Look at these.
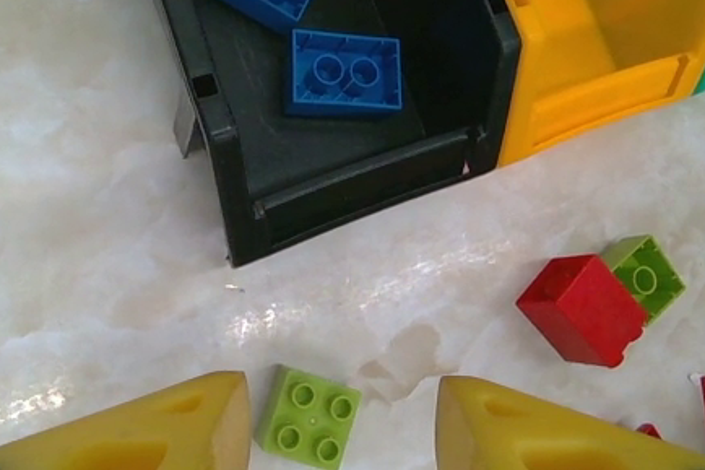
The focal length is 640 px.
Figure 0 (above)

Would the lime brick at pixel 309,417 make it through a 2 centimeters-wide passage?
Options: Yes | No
No
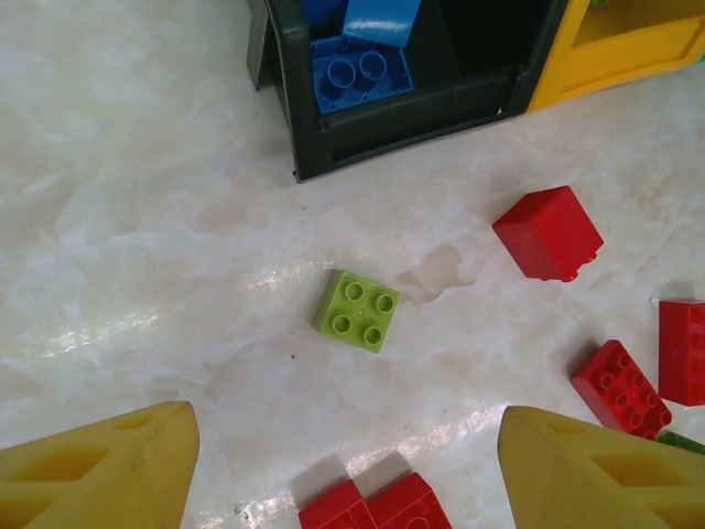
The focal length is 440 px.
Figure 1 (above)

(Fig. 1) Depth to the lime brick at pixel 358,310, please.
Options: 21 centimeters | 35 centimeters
21 centimeters
